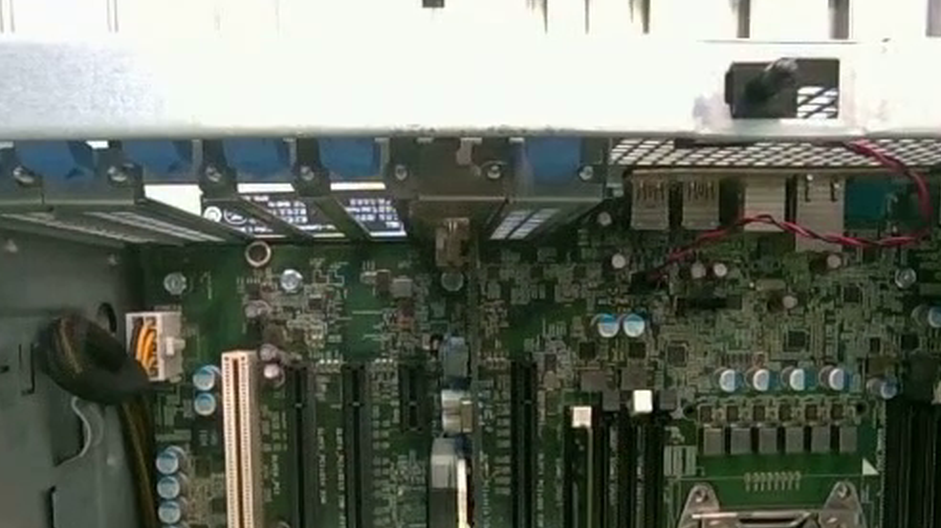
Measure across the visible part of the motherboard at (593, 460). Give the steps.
Actual span ≈ 27.2 cm
Opposite edges: (160, 483), (886, 446)
Span in pixels = √((886 - 160)² + (483 - 446)²) = 727 px
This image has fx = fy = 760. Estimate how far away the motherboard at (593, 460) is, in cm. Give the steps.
Depth = focal length × actual span / span in pixels = 760 × 27.2 / 727 = 28.4 cm
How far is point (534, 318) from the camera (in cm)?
27.8
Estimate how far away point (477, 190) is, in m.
0.167
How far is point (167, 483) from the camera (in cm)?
26.9
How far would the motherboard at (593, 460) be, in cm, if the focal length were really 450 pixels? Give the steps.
Depth = focal length × actual span / span in pixels = 450 × 27.2 / 727 = 16.8 cm
